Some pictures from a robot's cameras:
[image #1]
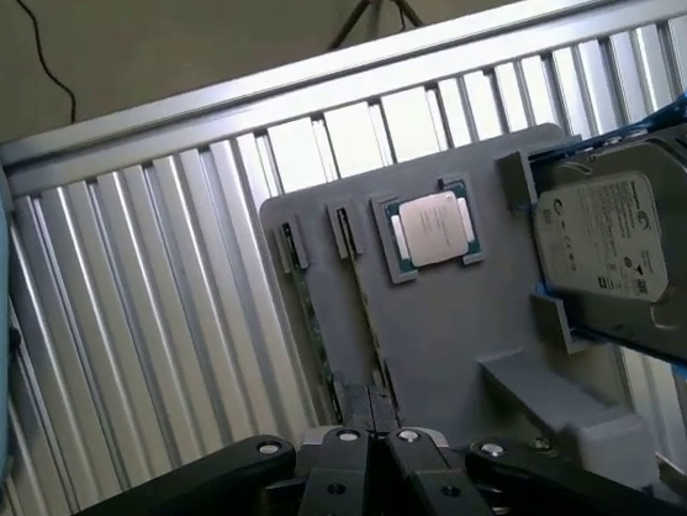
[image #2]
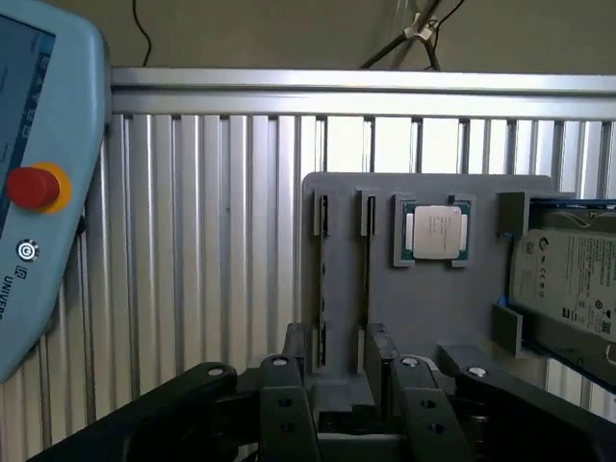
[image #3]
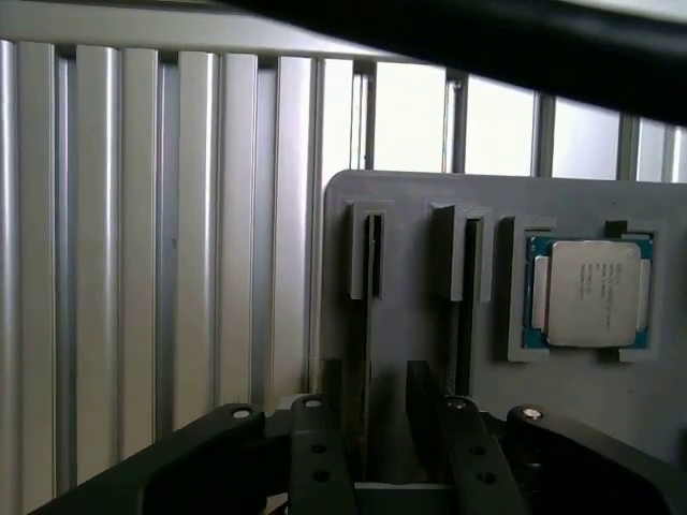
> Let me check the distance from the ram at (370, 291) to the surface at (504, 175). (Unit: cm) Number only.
8.1
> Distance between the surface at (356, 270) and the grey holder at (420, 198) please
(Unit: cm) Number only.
4.5
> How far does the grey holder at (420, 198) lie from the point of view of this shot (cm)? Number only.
17.7
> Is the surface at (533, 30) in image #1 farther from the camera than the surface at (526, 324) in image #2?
Yes
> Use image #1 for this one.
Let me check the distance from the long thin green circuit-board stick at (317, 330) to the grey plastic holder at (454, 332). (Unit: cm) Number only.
9.3
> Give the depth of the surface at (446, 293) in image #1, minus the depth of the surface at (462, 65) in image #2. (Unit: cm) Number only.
-78.2
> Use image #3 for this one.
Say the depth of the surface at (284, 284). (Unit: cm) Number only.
18.0
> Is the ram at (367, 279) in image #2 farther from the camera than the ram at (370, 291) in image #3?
Yes
